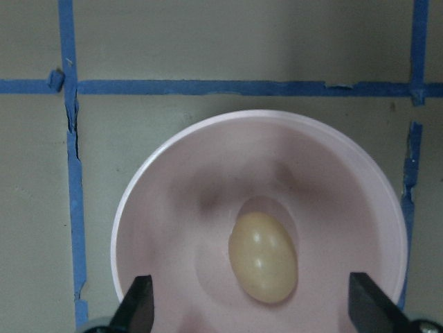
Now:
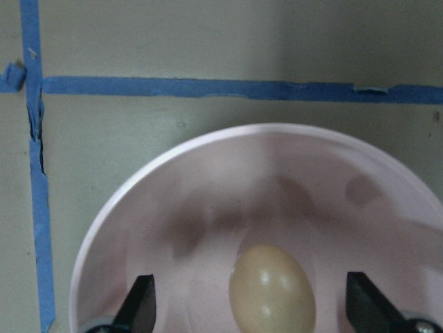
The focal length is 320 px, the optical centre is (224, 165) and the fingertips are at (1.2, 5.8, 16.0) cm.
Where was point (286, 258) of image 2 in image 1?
[273, 222]
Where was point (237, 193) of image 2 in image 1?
[234, 171]
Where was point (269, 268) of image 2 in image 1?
[260, 229]
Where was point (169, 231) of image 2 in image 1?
[181, 203]
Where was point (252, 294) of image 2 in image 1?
[247, 248]
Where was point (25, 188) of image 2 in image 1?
[63, 171]
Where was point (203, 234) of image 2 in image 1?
[207, 206]
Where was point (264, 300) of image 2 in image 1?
[256, 252]
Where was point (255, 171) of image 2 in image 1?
[248, 152]
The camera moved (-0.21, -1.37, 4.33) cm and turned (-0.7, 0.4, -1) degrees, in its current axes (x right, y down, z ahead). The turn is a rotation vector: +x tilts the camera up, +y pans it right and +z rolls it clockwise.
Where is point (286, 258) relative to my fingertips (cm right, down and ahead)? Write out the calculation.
In image 1: (273, 222)
Lens distortion: small
With the camera's turn undone = (273, 222) rotated by (0.7, -0.4, 1) degrees = (270, 219)
Disparity in y = 219 - 258 = -39 px
Pixels from centre = 219 - 165 = 54 px
Depth = (focal length · move down - pixels from centre · move ahead) / disparity = (320 · (-1.37) - 54 · 4.33) / (-39) = (-438.4 - 233.82) / (-39) = -672.22 / (-39) = 17.2 cm
Right of the camera = (x - centre x) · depth / focal length = (286 - 224) · 17.2 / 320 = 3.3 cm
Down from the camera = (y - centre y) · depth / focal length = (258 - 165) · 17.2 / 320 = 5.0 cm
Offset = (right, down, depth) - fingertips = (3.3, 5.0, 17.2) - (1.2, 5.8, 16.0) = (2.1, -0.8, 1.2) cm
Would closing now pinch that exact spot? maybe
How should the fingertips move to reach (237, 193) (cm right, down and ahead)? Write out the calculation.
In image 1: (234, 171)
Lens distortion: small
With the camera's turn undone = (234, 171) rotated by (0.7, -0.4, 1) degrees = (232, 167)
Disparity in y = 167 - 193 = -26 px
Pixels from centre = 167 - 165 = 2 px
Depth = (focal length · move down - pixels from centre · move ahead) / disparity = (320 · (-1.37) - 2 · 4.33) / (-26) = (-438.4 - 8.66) / (-26) = -447.06 / (-26) = 17.2 cm
Right of the camera = (x - centre x) · depth / focal length = (237 - 224) · 17.2 / 320 = 0.7 cm
Down from the camera = (y - centre y) · depth / focal length = (193 - 165) · 17.2 / 320 = 1.5 cm
Offset = (right, down, depth) - fingertips = (0.7, 1.5, 17.2) - (1.2, 5.8, 16.0) = (-0.5, -4.3, 1.2) cm
Would closing now pinch that exact spot? no
